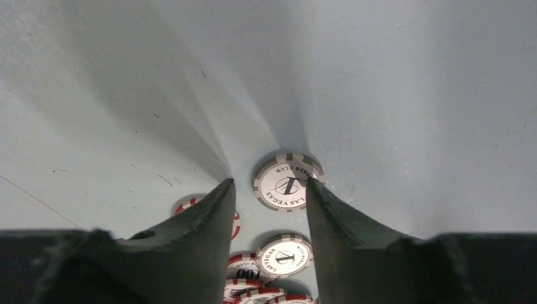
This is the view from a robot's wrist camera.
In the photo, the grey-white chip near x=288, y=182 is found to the right of the gripper.
